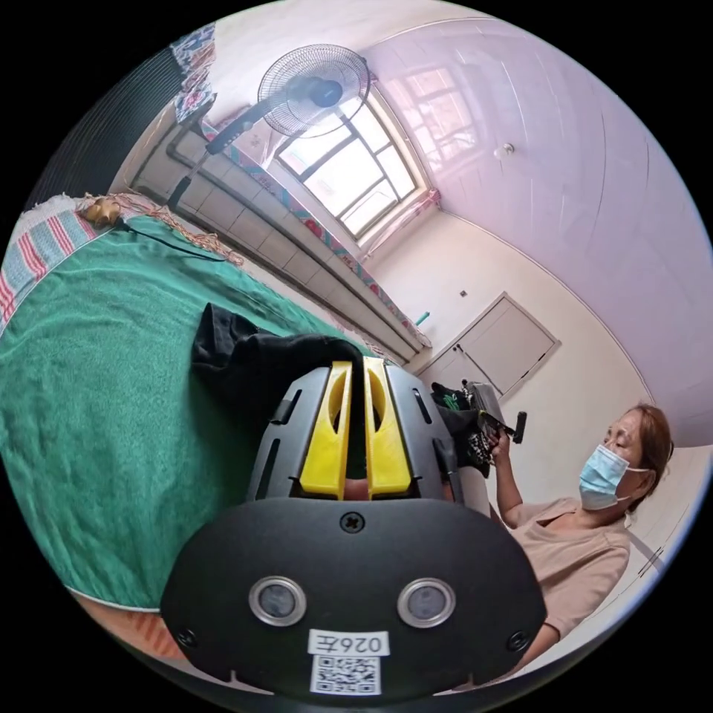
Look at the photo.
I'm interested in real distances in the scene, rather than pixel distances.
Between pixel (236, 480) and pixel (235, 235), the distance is 1.40 metres.
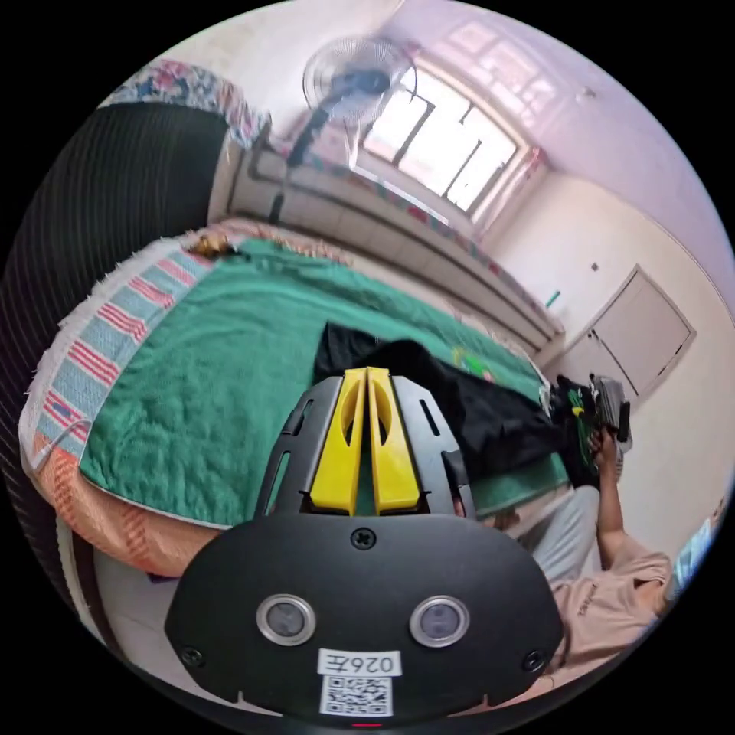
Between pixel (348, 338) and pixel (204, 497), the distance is 0.42 metres.
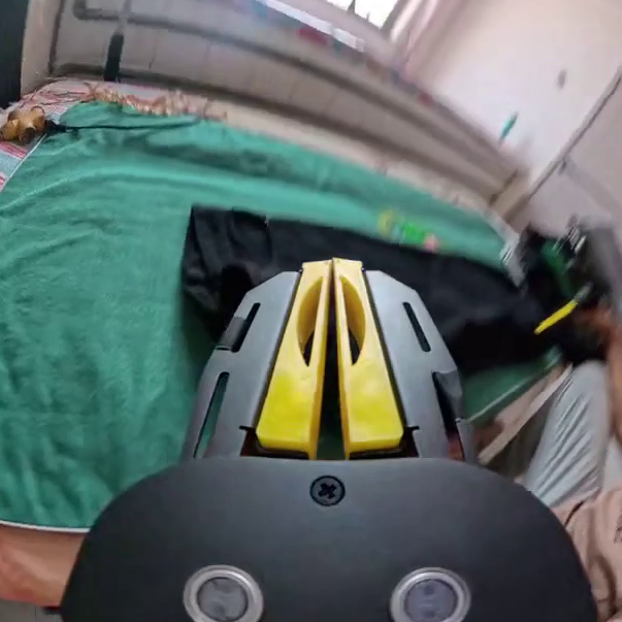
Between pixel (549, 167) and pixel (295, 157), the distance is 2.91 metres.
